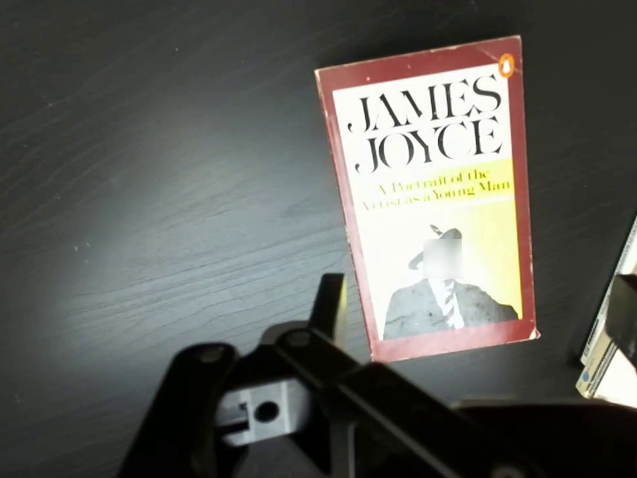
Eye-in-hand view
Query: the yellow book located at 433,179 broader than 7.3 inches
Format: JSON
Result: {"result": false}
